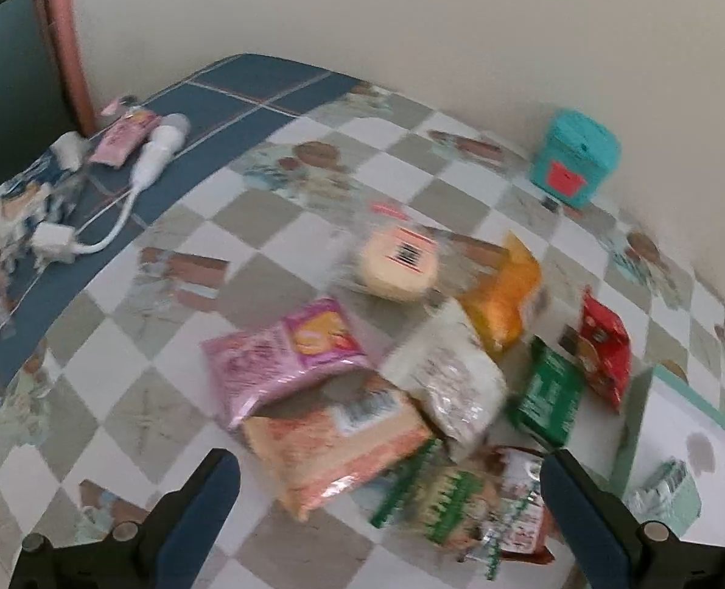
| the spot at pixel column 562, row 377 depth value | 22.8 cm |
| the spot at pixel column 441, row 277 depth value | 29.8 cm |
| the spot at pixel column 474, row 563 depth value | 18.1 cm |
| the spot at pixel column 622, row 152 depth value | 34.8 cm |
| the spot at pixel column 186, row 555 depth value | 6.4 cm |
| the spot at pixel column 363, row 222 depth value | 26.5 cm |
